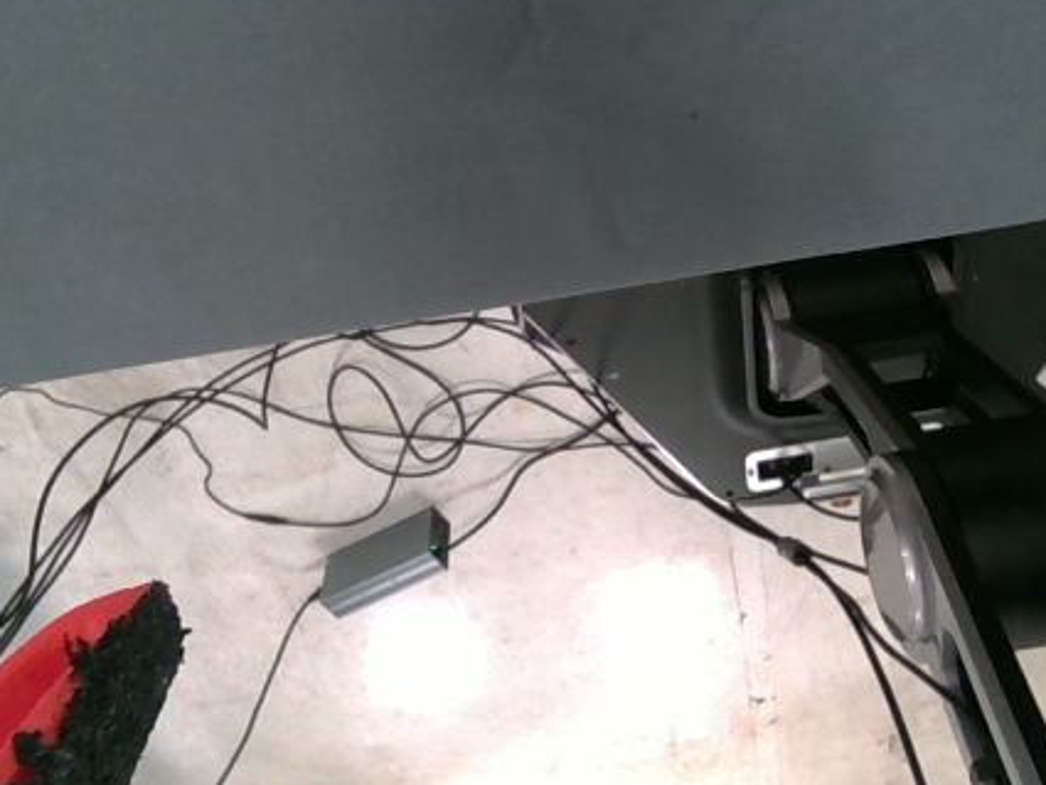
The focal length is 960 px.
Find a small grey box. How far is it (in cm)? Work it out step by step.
Position in the image: (407, 552)
Edges: (324, 591), (449, 532)
Size in pixels = √((449 - 324)² + (591 - 532)²) = 138 px
True size ≈ 19.4 cm
Depth = focal length × true size / size in pixels = 960 × 19.4 / 138 = 135.0 cm
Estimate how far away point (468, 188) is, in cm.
21.8
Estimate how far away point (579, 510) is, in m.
1.30
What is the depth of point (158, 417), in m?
1.23
